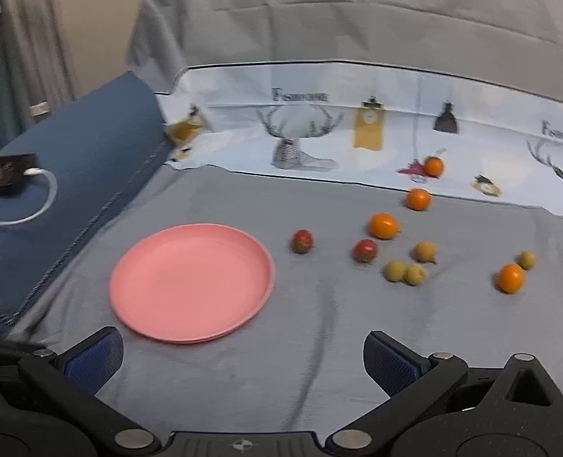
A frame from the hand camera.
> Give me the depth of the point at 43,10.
About 0.787 meters
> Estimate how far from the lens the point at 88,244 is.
About 0.488 meters
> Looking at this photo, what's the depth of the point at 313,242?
About 0.515 meters
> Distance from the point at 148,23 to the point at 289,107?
About 0.367 meters
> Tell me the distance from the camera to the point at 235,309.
About 0.412 meters
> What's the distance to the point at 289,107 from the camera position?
About 0.743 meters
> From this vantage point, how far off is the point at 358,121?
About 0.728 meters
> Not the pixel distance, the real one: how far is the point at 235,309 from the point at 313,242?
About 0.159 meters
